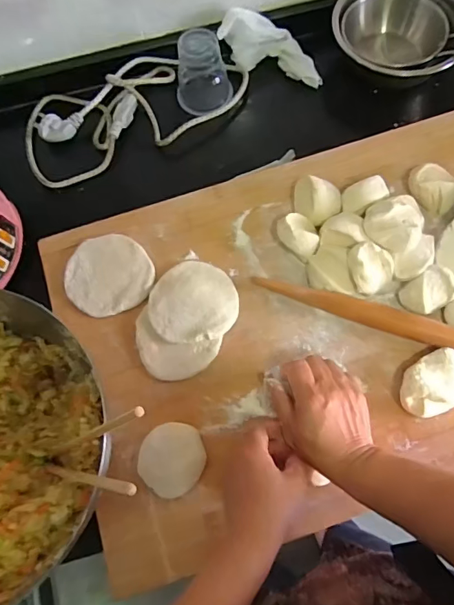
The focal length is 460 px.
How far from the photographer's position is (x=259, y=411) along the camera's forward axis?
0.477 meters

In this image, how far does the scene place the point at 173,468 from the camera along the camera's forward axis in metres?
0.440

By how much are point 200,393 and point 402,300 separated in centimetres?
24.0

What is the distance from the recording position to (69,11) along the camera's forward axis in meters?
0.578

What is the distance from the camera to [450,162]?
1.852ft

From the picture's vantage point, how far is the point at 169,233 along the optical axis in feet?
1.813

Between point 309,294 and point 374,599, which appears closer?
point 374,599

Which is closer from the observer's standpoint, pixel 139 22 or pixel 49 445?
pixel 49 445

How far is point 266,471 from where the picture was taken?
387 millimetres

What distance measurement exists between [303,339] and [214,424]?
13.1 centimetres

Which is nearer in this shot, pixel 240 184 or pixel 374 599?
pixel 374 599

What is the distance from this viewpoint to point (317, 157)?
0.565 meters

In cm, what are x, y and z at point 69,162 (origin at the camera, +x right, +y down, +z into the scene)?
(-20.8, -18.6, 62.5)

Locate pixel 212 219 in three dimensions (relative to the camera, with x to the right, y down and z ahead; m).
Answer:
(-0.017, -0.098, 0.554)

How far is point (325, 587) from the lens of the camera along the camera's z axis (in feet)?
1.154

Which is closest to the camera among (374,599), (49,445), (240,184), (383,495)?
(374,599)

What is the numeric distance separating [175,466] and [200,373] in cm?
9.9

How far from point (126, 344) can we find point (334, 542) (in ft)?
0.949

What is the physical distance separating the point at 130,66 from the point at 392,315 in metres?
0.467

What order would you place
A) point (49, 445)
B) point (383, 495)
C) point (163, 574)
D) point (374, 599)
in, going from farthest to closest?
point (49, 445) > point (163, 574) > point (383, 495) > point (374, 599)

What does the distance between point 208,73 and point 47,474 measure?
502mm

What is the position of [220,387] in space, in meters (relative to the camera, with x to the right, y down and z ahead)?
(-0.007, 0.091, 0.491)

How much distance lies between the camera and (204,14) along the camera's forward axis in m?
0.606
